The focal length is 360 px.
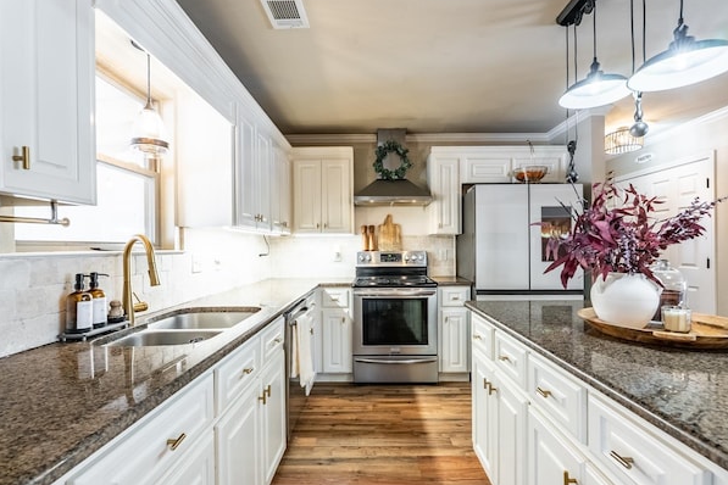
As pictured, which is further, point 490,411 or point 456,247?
point 456,247

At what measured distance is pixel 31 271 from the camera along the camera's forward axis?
4.02 ft

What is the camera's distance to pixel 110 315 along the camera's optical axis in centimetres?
148

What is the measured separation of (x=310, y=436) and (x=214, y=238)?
58.4 inches

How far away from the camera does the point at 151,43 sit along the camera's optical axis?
4.51 ft

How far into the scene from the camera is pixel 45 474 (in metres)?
0.53

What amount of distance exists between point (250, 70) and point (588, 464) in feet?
9.07

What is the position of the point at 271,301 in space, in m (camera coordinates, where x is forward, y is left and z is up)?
(2.23, 0.57, -0.36)

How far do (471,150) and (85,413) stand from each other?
11.5 ft

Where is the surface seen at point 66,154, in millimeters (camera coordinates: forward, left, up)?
(978, 790, 234)

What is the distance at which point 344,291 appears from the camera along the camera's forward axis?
3.25 meters

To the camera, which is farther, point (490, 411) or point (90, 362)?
point (490, 411)

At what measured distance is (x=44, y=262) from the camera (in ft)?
4.19

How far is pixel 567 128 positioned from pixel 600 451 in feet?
11.3

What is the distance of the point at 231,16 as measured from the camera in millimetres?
1930

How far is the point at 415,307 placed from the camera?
319cm

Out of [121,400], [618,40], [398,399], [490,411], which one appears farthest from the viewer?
[398,399]

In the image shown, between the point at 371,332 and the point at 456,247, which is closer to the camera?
the point at 371,332

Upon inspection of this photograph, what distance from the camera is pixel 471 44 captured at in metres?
2.21

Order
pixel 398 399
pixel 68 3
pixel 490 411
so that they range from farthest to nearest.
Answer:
pixel 398 399
pixel 490 411
pixel 68 3

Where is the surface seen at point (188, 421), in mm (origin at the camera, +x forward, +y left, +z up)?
(1001, 486, -496)

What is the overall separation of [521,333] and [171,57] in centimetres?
177

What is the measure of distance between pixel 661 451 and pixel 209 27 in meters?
2.52
